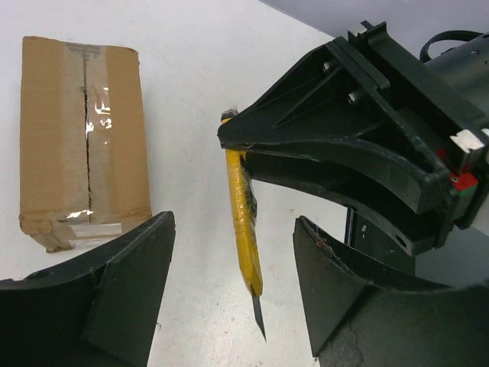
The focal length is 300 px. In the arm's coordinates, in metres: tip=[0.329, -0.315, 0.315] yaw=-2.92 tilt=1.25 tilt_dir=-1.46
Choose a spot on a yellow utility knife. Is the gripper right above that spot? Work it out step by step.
Yellow utility knife: pixel (244, 222)
Going straight down, the gripper lands at: (175, 267)
Offset right in the image ≈ 0.011 m
Offset up in the image ≈ 0.004 m
Image right, in the arm's axes = (cos(yaw), sin(yaw)) = (cos(-2.92), sin(-2.92)) = (-0.976, -0.220)
Image up, in the arm's axes = (-sin(yaw), cos(yaw)) = (0.220, -0.976)
Move = offset right × image right + offset up × image up = 0.011 × (-0.976, -0.220) + 0.004 × (0.220, -0.976) = (-0.010, -0.006) m
Target = tip + move = (0.329, -0.315) + (-0.010, -0.006) = (0.319, -0.321) m
Distance to move = √((-0.010)² + (-0.006)²) = 0.012 m
Lined up (within 0.02 m)? 0.012 < 0.02, so yes
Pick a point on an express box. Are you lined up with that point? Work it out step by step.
Express box: pixel (80, 130)
Going straight down, the gripper lands at: (175, 267)
Offset right in the image ≈ -0.117 m
Offset up in the image ≈ 0.116 m
Image right, in the arm's axes = (cos(yaw), sin(yaw)) = (cos(-2.92), sin(-2.92)) = (-0.976, -0.220)
Image up, in the arm's axes = (-sin(yaw), cos(yaw)) = (0.220, -0.976)
Move = offset right × image right + offset up × image up = -0.117 × (-0.976, -0.220) + 0.116 × (0.220, -0.976) = (0.140, -0.087) m
Target = tip + move = (0.329, -0.315) + (0.140, -0.087) = (0.469, -0.402) m
Distance to move = √(0.140² + (-0.087)²) = 0.165 m
Lined up (within 0.02 m)? 0.165 ≥ 0.02, so no
